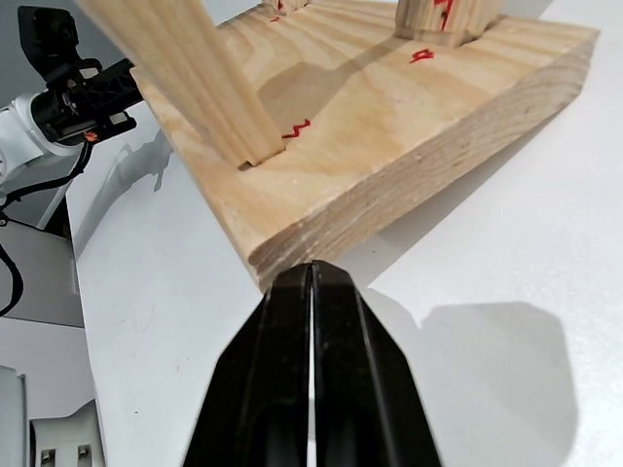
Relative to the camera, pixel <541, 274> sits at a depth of 10.2 cm.
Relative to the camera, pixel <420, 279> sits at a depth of 12.5 cm.
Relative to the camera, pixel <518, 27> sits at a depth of 12.3 cm.
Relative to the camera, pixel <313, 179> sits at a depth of 10.5 cm.
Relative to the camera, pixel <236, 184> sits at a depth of 11.6 cm.
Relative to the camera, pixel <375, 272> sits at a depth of 13.8 cm.
